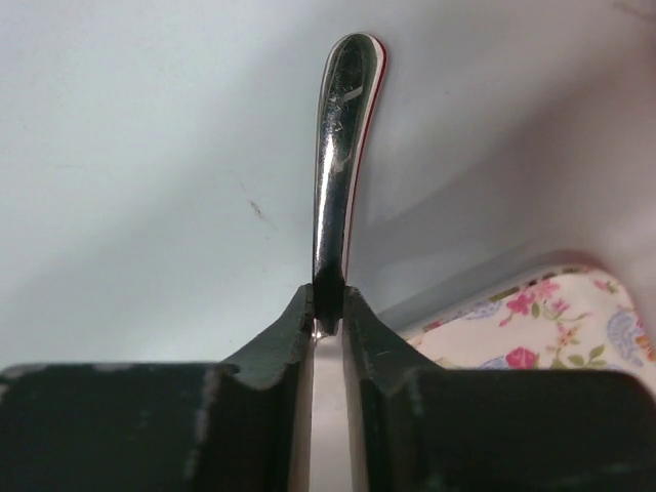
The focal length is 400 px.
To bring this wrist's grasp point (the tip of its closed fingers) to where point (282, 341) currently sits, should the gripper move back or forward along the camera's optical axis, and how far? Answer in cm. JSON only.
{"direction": "back", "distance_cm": 5.7}

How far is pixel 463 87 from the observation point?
0.433 ft

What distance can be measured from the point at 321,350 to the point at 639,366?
0.128 meters

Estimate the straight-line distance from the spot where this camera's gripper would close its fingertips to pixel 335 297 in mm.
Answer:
4

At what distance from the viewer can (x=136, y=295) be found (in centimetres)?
17.2

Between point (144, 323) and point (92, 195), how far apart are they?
0.059 meters

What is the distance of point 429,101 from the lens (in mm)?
134

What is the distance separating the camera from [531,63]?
0.420 feet

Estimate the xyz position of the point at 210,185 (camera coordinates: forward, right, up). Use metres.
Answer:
(0.150, -0.046, 0.024)

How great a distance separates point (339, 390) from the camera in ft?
0.598

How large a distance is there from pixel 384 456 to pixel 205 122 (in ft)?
0.407

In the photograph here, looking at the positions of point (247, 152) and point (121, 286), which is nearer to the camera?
point (247, 152)

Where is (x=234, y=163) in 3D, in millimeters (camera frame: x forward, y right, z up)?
(146, -36, 31)

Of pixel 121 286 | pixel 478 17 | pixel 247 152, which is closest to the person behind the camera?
pixel 478 17

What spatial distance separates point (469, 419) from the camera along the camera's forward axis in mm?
32

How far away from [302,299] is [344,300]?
0.014 m

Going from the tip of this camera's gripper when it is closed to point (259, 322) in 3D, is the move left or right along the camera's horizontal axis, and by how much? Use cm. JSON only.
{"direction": "left", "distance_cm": 3.0}

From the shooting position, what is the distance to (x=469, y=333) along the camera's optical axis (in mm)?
167

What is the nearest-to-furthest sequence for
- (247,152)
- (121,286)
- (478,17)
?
(478,17) < (247,152) < (121,286)

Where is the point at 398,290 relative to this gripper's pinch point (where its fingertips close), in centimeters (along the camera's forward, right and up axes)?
(1.4, 2.8, 0.0)

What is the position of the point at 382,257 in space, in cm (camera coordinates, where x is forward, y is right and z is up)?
(15.8, 2.0, -0.4)

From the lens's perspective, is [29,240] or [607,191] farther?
[29,240]

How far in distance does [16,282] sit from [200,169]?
102mm

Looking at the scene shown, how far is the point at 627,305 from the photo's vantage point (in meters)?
0.142

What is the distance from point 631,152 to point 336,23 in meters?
0.110

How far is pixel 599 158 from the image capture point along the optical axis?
0.139 meters
